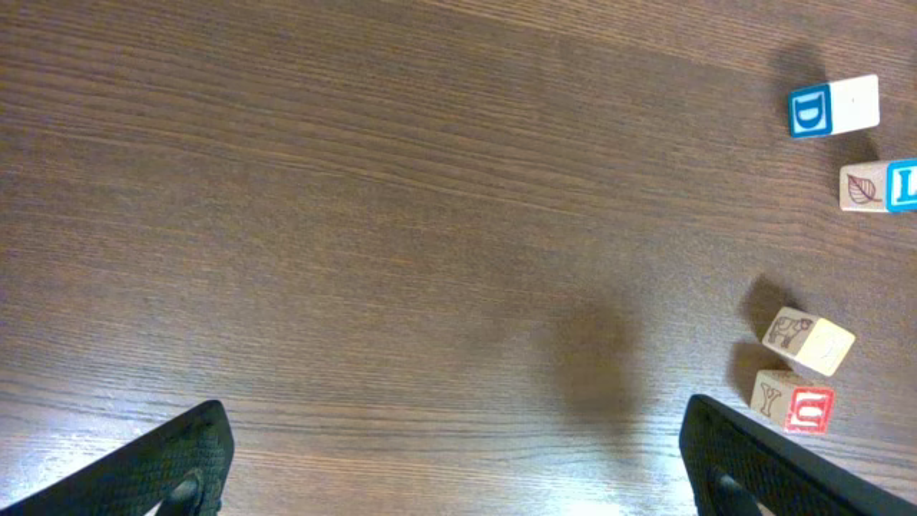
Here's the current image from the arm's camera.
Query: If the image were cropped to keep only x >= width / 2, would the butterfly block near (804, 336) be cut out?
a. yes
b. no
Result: b.
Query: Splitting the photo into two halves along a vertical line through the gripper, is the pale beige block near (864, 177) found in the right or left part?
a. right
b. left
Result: a.
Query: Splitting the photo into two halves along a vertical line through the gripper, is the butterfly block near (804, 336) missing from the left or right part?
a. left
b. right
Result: a.
